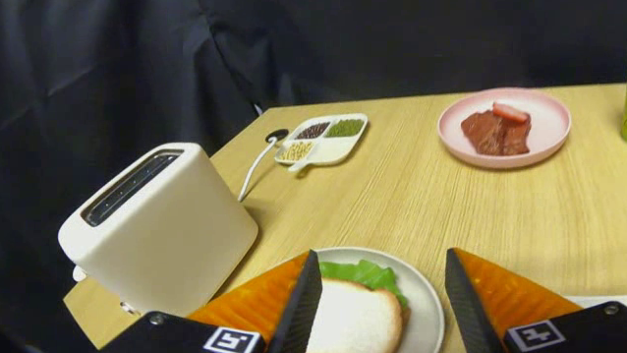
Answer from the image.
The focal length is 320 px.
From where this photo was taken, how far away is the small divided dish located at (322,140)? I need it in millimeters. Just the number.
586

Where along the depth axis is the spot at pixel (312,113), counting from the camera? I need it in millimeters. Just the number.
750

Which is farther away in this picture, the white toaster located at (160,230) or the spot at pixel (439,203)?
spot at pixel (439,203)

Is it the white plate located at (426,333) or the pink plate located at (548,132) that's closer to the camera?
white plate

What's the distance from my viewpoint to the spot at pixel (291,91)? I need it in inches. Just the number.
40.8

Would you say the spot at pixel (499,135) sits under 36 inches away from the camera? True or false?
True

